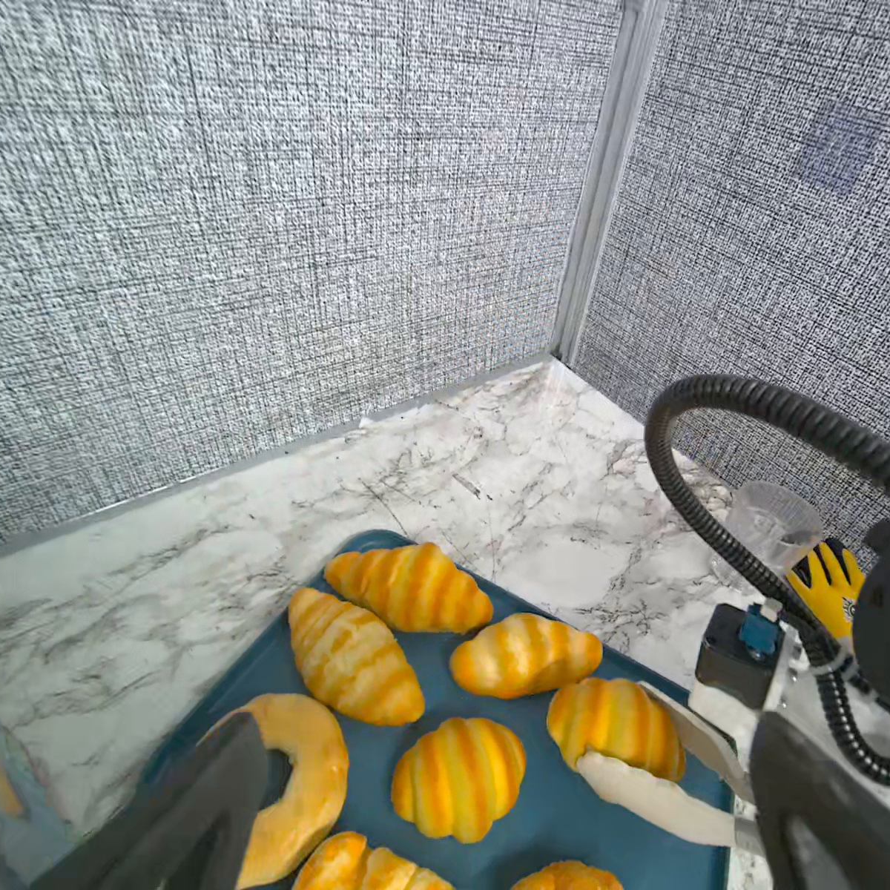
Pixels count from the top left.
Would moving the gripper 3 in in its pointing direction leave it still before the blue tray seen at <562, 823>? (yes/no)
Yes
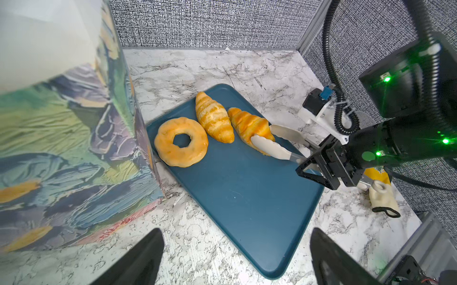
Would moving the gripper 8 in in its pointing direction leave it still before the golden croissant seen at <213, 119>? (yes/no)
Yes
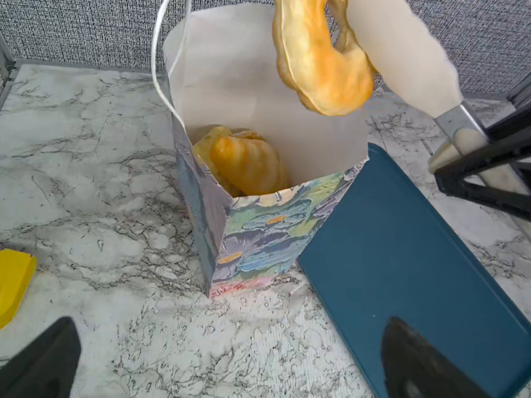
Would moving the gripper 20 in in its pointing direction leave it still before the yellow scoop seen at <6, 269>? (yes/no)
No
